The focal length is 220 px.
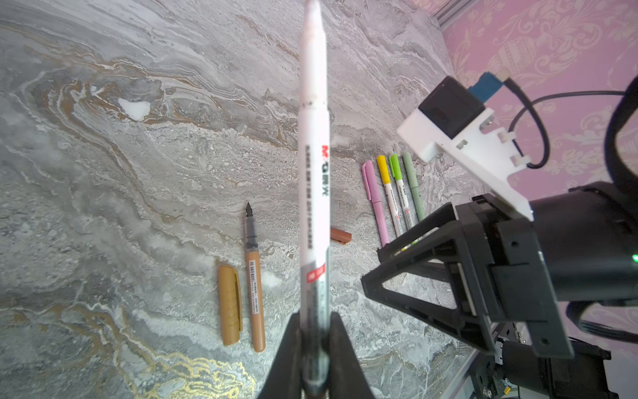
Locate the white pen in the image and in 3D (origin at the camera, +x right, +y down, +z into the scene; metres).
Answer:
(312,193), at (-0.001, -0.001, 0.071)

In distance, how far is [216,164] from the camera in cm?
21.6

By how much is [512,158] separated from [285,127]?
0.213m

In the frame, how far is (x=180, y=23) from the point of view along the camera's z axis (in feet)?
0.745

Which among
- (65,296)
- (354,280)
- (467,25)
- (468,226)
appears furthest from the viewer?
(467,25)

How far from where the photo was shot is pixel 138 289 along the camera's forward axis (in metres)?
0.165

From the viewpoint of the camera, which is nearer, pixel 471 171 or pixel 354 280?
pixel 471 171

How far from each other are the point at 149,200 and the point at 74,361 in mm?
103

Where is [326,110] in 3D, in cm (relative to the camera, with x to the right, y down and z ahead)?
(0.3, -2.4, 7.0)

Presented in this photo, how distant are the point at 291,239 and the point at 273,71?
194 mm

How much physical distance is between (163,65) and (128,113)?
0.057 meters

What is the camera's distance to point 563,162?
1.751 ft

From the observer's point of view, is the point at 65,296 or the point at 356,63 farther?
the point at 356,63

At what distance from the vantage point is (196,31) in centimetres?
23.4

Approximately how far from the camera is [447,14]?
0.653m

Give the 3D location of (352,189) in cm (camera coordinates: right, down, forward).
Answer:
(4.9, -0.7, 31.0)

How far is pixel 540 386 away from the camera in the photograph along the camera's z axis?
0.344 metres

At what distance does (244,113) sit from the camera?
24.3cm
